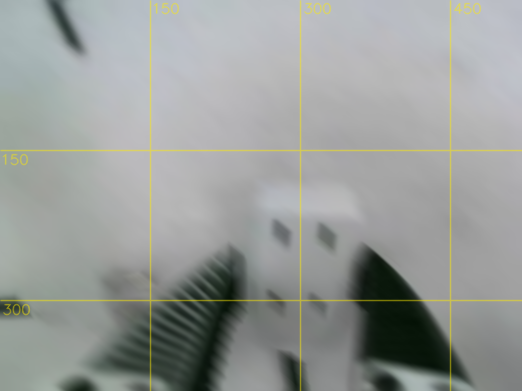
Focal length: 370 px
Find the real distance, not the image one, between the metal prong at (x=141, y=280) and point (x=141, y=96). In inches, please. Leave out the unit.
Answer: 2.5
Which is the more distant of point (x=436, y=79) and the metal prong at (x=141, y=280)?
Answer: metal prong at (x=141, y=280)
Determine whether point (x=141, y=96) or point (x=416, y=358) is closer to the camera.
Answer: point (x=416, y=358)
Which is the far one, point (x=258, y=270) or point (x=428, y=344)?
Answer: point (x=258, y=270)
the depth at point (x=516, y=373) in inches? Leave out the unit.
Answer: 5.1
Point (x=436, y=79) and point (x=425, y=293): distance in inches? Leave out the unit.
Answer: 2.7
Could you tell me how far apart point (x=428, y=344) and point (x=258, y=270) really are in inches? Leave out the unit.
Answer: 1.8
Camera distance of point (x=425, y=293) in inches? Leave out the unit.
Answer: 4.9
